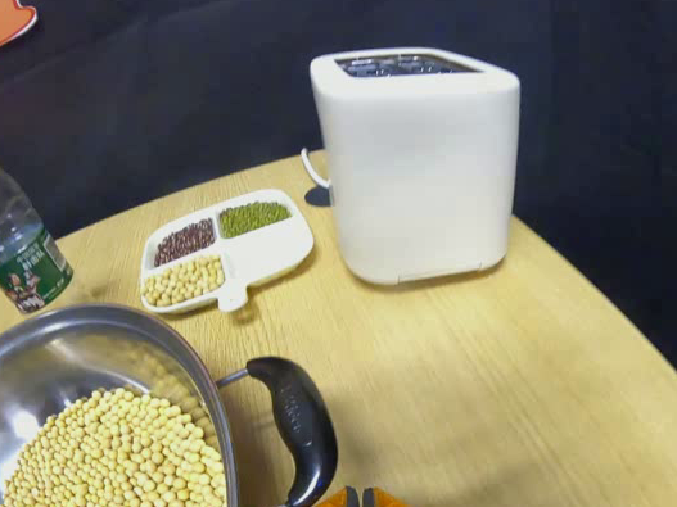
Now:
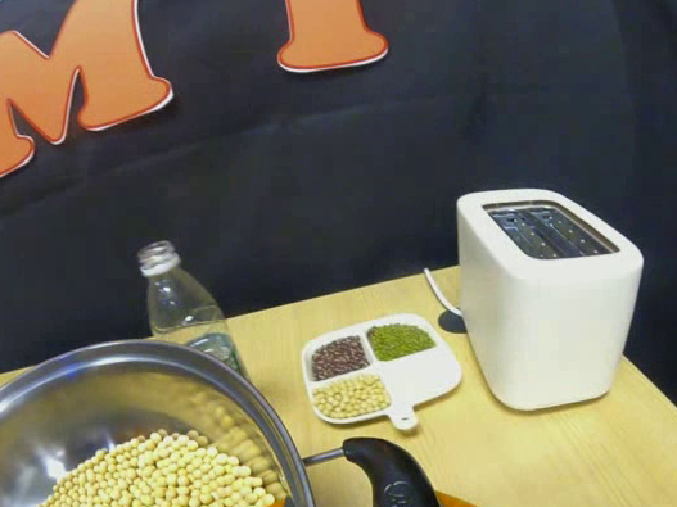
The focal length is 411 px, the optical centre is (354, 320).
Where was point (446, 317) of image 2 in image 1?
[314, 192]
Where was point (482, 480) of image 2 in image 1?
[325, 374]
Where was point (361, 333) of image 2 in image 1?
[214, 215]
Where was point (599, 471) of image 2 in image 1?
[488, 363]
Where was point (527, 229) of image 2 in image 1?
[378, 71]
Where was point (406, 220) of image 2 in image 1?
[286, 107]
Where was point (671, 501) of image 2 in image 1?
[597, 409]
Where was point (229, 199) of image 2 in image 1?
[91, 104]
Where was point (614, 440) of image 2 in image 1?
[509, 327]
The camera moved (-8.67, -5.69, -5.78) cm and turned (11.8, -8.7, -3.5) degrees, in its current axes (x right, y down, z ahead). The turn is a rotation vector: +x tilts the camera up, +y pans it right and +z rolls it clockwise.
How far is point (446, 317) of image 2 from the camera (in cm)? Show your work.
In image 1: (314, 192)
Lens distortion: too large to triangulate
Estimated depth ≈ 49.2 cm
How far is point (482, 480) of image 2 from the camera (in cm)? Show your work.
In image 1: (325, 374)
Lens distortion: too large to triangulate
Estimated depth ≈ 29.1 cm
